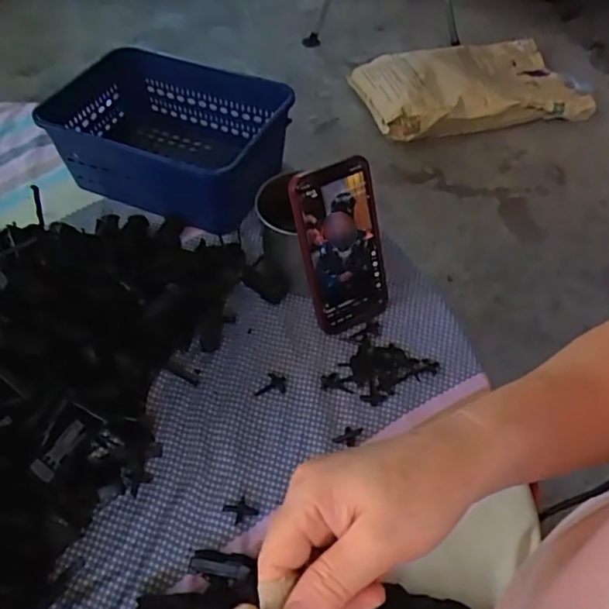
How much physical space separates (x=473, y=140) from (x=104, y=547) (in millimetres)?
1958

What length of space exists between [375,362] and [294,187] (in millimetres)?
178

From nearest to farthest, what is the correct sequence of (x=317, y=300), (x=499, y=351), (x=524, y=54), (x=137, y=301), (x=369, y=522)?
(x=369, y=522), (x=137, y=301), (x=317, y=300), (x=499, y=351), (x=524, y=54)

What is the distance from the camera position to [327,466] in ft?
0.855

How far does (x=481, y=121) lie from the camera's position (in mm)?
2097

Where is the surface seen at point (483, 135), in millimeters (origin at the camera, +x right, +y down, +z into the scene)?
(630, -594, 2127)

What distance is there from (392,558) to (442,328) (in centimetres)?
37.6

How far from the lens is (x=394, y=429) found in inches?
20.57

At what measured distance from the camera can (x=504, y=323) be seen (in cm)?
161.9

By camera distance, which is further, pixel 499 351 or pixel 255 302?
pixel 499 351

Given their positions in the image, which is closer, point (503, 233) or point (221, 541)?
point (221, 541)

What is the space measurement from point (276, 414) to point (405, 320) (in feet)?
0.538

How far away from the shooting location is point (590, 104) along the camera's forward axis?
81.51 inches

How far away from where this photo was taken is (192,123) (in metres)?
0.791

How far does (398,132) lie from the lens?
2043 mm

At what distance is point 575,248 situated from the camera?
6.082 ft

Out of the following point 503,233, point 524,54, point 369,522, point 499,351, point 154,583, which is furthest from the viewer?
point 524,54

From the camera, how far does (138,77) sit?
0.783 m

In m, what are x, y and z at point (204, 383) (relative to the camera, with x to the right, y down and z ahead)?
(-0.092, 0.073, 0.555)

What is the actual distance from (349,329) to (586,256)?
1.491 metres

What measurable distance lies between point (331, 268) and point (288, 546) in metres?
0.336

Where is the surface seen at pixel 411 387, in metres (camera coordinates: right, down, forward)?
(0.098, 0.075, 0.550)
